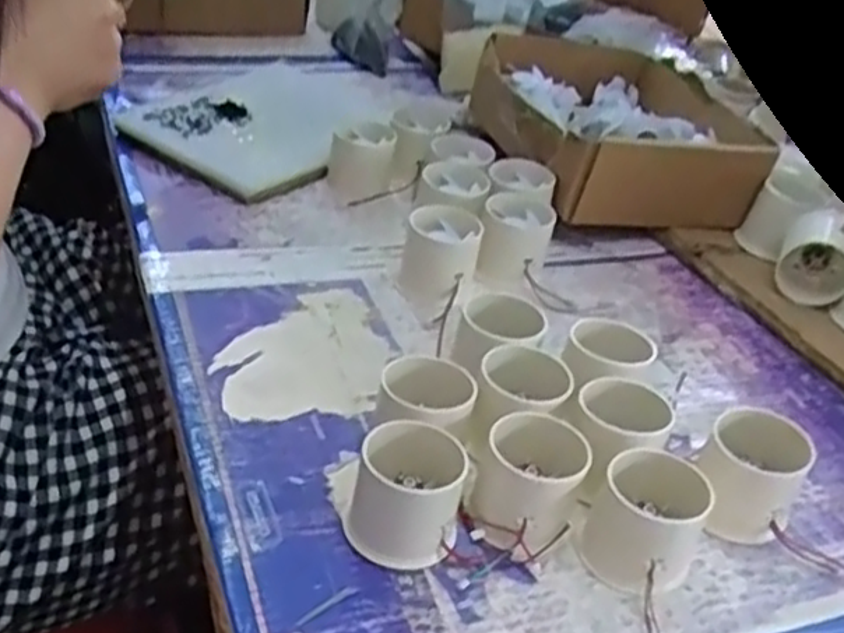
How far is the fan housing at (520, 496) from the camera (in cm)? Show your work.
Opposite edges: (559, 419), (511, 560)
True size ≈ 7.5 cm
Size in the image = √((559 - 511)² + (560 - 419)²) = 149 px
Focal length ≈ 890 px
Distance = focal length × true size / size in the image = 890 × 7.5 / 149 = 44.8 cm
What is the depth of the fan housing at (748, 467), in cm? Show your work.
Opposite edges: (755, 407), (755, 545)
True size ≈ 7.2 cm
Size in the image = 545 - 407 = 138 px
Distance = focal length × true size / size in the image = 890 × 7.2 / 138 = 46.4 cm
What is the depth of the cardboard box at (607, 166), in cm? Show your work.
Opposite edges: (469, 102), (777, 158)
True size ≈ 26.8 cm
Size in the image = √((777 - 469)² + (158 - 102)²) = 313 px
Distance = focal length × true size / size in the image = 890 × 26.8 / 313 = 76.2 cm
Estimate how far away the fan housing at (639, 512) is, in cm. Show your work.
Opposite edges: (670, 453), (619, 590)
True size ≈ 7.2 cm
Size in the image = √((670 - 619)² + (590 - 453)²) = 146 px
Distance = focal length × true size / size in the image = 890 × 7.2 / 146 = 43.9 cm
